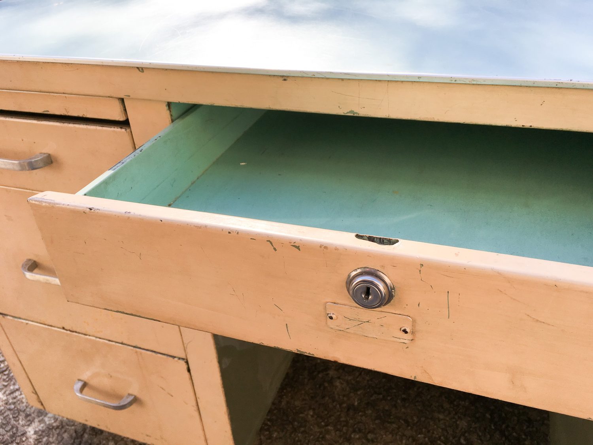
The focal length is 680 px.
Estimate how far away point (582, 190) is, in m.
0.677
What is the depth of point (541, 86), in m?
0.556
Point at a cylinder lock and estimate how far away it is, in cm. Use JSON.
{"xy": [369, 288], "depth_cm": 46.9}
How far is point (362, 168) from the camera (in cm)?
75.1
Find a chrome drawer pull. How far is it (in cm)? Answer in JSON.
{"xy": [101, 403], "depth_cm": 88.4}
